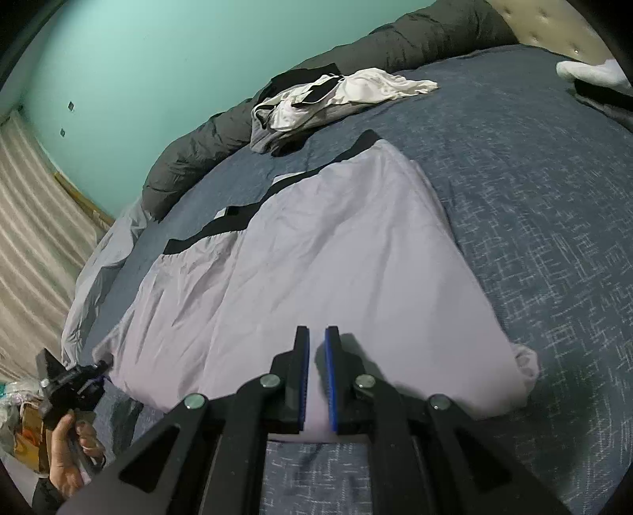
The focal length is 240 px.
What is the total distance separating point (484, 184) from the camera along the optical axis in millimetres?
175

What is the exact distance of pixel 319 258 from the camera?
0.189 meters

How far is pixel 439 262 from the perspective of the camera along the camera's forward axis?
5.21 inches

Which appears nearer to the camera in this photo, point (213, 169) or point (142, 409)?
point (142, 409)

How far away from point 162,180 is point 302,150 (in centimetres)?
70.5

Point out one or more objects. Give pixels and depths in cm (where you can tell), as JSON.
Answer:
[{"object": "pale lilac garment", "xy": [316, 246], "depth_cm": 19.9}, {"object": "striped curtain", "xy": [27, 238]}, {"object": "black waistband", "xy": [205, 234], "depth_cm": 35.5}, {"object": "blue bed cover", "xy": [534, 197]}, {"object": "rolled dark grey duvet", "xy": [205, 158], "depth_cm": 78.1}]

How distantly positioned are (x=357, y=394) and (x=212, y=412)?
5.1 cm

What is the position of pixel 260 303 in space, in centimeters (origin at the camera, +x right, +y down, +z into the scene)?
(-4.6, 2.6, 19.8)

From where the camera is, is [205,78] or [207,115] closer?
[205,78]

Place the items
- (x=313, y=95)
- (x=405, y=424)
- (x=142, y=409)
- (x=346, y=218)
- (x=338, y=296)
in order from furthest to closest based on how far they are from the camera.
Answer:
(x=313, y=95) → (x=142, y=409) → (x=346, y=218) → (x=338, y=296) → (x=405, y=424)

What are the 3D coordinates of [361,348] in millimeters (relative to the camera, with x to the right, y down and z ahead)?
(24, 40, 121)

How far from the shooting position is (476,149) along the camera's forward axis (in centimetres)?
20.2

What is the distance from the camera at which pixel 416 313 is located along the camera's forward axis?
0.120m

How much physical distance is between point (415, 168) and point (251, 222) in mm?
202

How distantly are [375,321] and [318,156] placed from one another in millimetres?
347

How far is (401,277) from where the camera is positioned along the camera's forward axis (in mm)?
139

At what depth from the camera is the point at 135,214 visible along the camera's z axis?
3.421ft

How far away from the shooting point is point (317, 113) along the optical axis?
1.544ft
